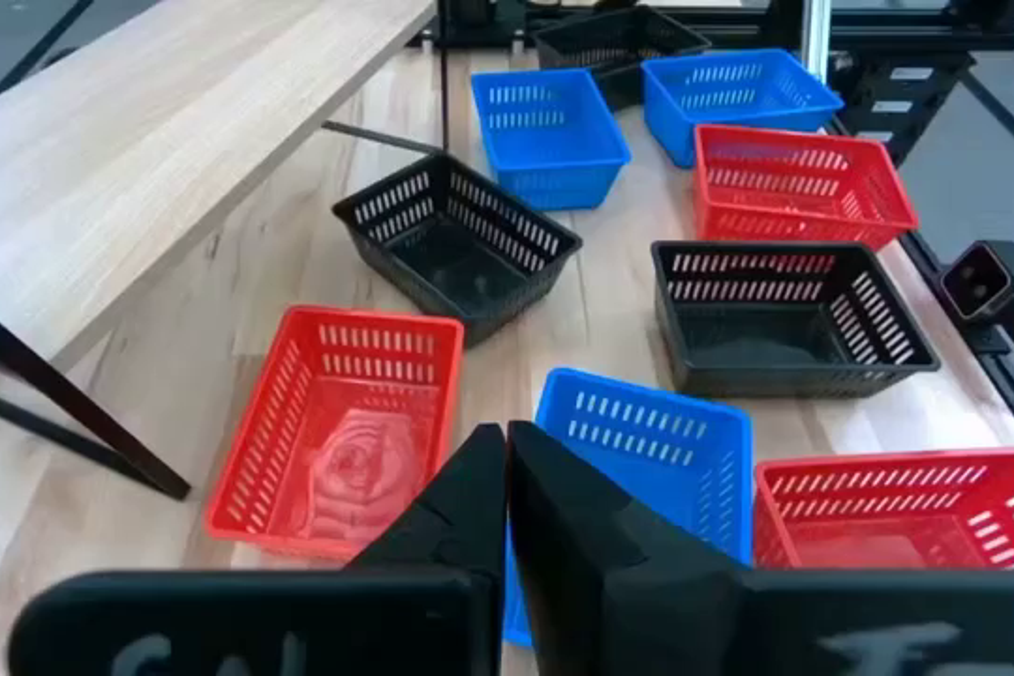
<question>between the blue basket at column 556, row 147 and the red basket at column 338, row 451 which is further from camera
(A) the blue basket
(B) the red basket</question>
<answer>(A)</answer>
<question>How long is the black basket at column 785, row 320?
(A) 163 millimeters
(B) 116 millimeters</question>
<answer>(A)</answer>
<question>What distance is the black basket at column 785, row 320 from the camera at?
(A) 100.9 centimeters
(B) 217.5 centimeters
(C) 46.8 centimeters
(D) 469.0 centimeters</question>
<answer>(C)</answer>
